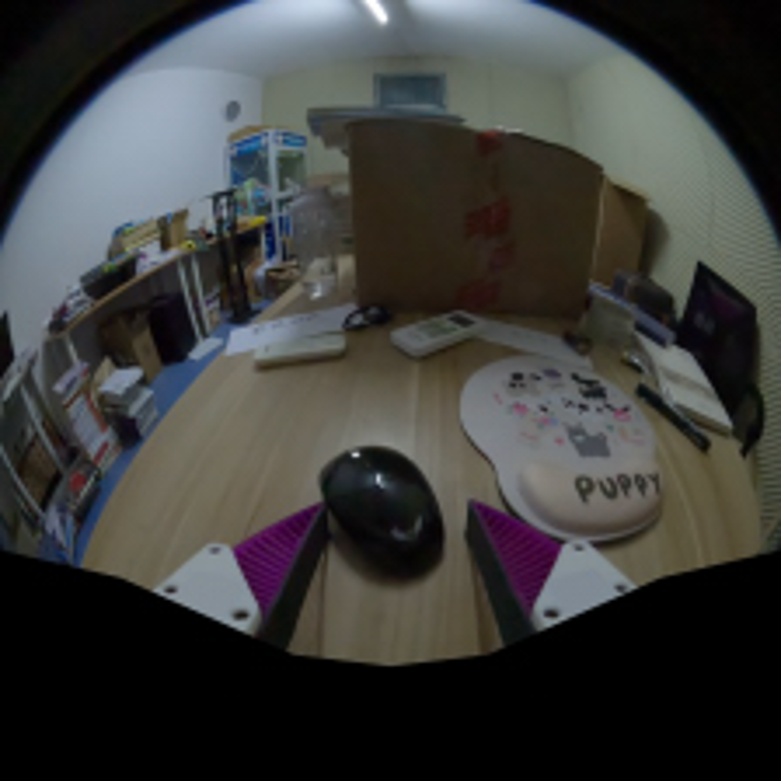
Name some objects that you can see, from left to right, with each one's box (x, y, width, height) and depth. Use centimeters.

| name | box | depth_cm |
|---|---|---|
| cardboard box | [157, 209, 31, 42] | 163.2 |
| white paper sheet | [223, 303, 133, 53] | 45.4 |
| white rectangular device | [255, 331, 90, 39] | 37.1 |
| clear plastic bottle | [289, 188, 49, 112] | 46.4 |
| black computer mouse | [321, 446, 122, 129] | 16.5 |
| black glasses | [342, 307, 48, 24] | 44.7 |
| cardboard box | [349, 119, 254, 198] | 39.0 |
| white rectangular device | [390, 310, 95, 49] | 39.7 |
| mouse pad | [460, 356, 202, 184] | 23.8 |
| white paper sheet | [478, 321, 115, 49] | 41.9 |

